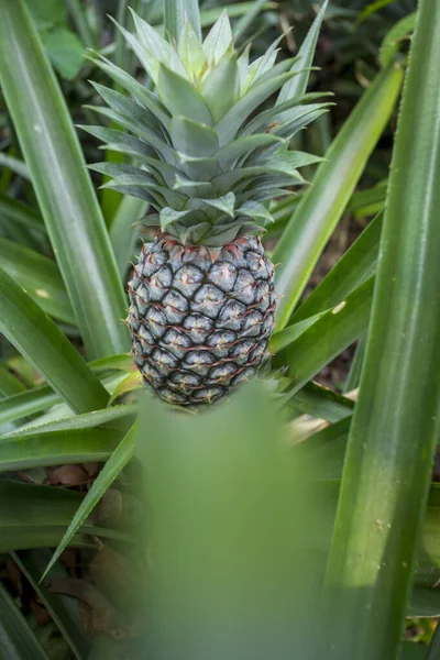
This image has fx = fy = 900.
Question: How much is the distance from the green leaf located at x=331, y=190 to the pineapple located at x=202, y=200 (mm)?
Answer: 231 millimetres

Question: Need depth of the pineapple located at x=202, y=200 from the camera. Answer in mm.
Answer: 644 millimetres

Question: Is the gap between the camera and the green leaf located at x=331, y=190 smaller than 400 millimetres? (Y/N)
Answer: N

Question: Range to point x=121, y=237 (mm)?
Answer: 906 millimetres

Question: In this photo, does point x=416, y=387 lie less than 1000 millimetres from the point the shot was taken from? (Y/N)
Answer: Y

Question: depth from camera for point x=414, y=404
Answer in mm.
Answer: 575 millimetres

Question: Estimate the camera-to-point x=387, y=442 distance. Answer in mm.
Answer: 574 millimetres

